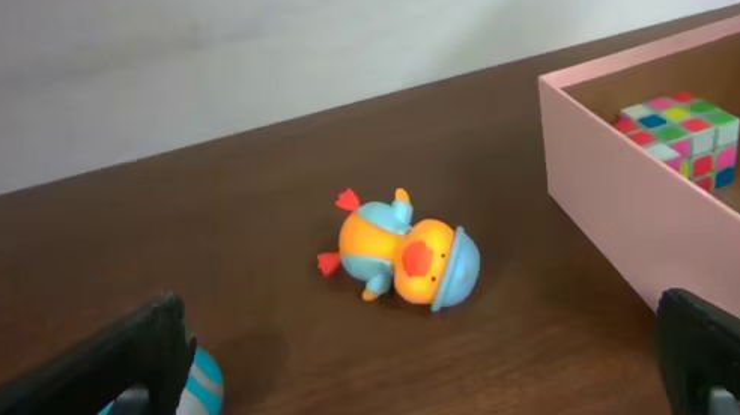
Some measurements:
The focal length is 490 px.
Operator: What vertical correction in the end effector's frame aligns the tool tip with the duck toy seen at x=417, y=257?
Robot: 11.6 centimeters down.
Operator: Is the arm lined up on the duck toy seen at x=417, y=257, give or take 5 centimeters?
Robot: Nope.
